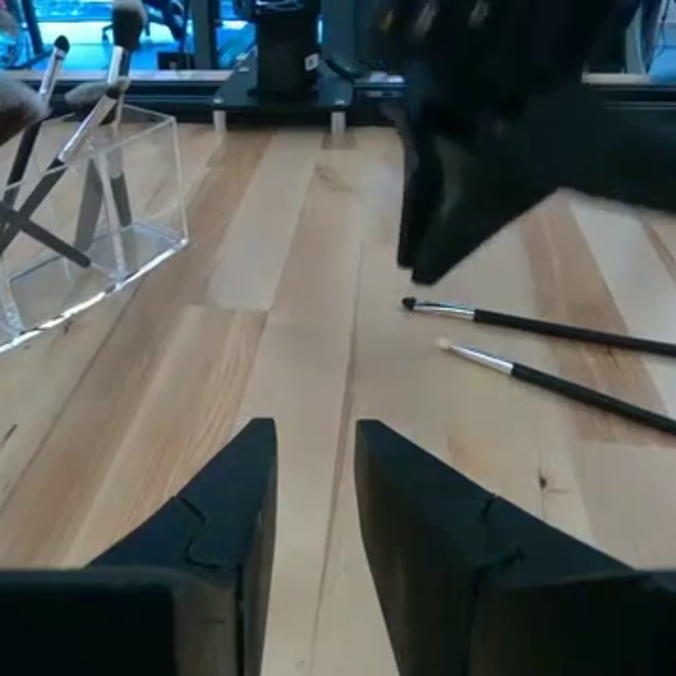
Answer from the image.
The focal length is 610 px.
Does the end effector need a leftward or rightward shift to align with the black-handled makeup brush at [566, 387]? Tell me briefly.

Hmm, right.

Along the approach axis, how far is the black-handled makeup brush at [566, 387] ahead of the jaws? Tell me briefly.

Estimated 148 mm.

